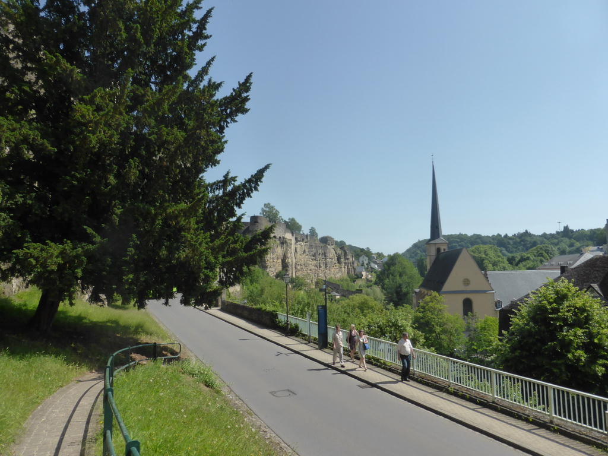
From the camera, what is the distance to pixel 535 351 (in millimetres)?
12039

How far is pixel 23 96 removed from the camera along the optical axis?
10.6 m

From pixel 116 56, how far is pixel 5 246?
665 cm

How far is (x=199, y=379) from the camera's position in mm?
10445

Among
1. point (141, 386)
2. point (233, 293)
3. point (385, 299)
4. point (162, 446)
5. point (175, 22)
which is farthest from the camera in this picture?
point (385, 299)

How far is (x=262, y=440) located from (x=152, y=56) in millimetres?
12069

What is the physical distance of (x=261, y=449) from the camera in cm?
645

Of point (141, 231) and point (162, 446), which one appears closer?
point (162, 446)

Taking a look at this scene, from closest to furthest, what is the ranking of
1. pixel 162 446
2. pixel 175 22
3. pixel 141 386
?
pixel 162 446, pixel 141 386, pixel 175 22

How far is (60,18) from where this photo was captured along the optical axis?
1133 centimetres

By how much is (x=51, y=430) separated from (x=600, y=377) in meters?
13.1

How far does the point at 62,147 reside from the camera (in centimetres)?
1012

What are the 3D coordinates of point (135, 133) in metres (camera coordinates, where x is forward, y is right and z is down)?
(11.67, -4.87, -2.74)

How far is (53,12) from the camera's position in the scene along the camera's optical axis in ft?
39.2

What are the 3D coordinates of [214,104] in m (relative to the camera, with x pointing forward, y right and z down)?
(12.55, -2.78, -3.85)

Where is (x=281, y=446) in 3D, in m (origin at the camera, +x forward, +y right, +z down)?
(7.09, -0.40, 3.85)

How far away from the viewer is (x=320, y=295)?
105 ft

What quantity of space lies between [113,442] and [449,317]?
33601 millimetres

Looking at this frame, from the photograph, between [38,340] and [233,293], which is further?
[233,293]

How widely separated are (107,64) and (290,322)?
13.7 m

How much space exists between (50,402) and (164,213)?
5025mm

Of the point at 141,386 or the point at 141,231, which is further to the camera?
the point at 141,231

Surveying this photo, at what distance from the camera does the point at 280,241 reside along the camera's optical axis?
68.8m
